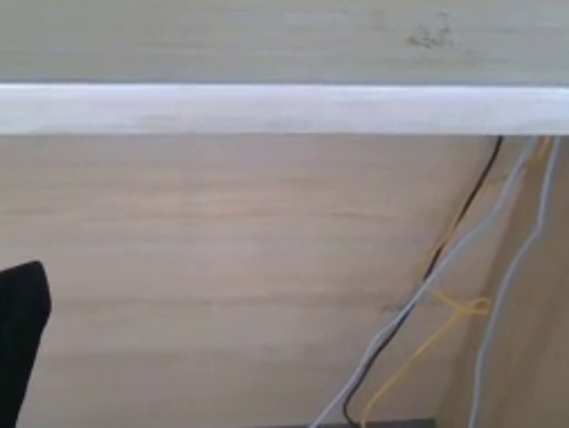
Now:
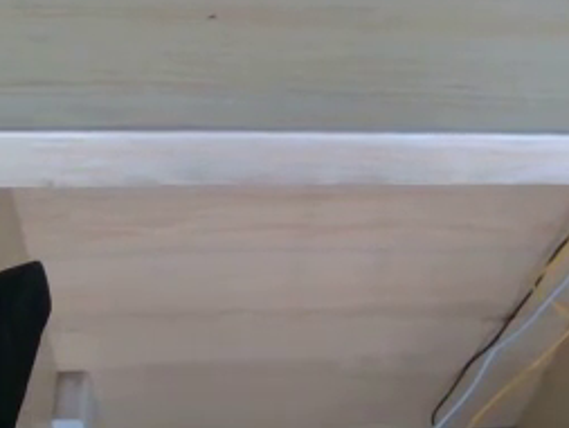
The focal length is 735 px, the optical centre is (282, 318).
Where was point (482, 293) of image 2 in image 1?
[376, 283]
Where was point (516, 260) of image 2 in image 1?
[405, 248]
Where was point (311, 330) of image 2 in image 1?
[208, 318]
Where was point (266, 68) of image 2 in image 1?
out of view
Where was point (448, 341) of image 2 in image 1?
[350, 330]
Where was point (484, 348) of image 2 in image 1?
[388, 338]
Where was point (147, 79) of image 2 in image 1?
out of view
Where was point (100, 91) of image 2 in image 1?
out of view
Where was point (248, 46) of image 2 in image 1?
out of view
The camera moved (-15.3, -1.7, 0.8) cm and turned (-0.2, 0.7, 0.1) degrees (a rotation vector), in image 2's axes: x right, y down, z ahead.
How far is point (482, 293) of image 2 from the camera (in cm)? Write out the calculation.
Same point in image 1: (376, 283)
Lens distortion: small
With the camera's turn undone = (376, 283) rotated by (0.2, -0.7, -0.1) degrees = (367, 280)
Parallax in x = 367 - 482 = -115 px
Pixels from centre = 367 - 282 = 85 px
Depth = (focal length × move right - pixels from centre × move ahead) / parallax = (735 × (-15.3) - 85 × 0.8) / (-115) = (-11245.5 - 68) / (-115) = -11313.5 / (-115) = 98.4 cm
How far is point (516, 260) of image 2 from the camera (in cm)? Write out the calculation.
Same point in image 1: (405, 248)
Lens distortion: small
With the camera's turn undone = (405, 248) rotated by (0.2, -0.7, -0.1) degrees = (396, 245)
Parallax in x = 396 - 516 = -120 px
Pixels from centre = 396 - 282 = 114 px
Depth = (focal length × move right - pixels from centre × move ahead) / parallax = (735 × (-15.3) - 114 × 0.8) / (-120) = (-11245.5 - 91.2) / (-120) = -11336.7 / (-120) = 94.5 cm
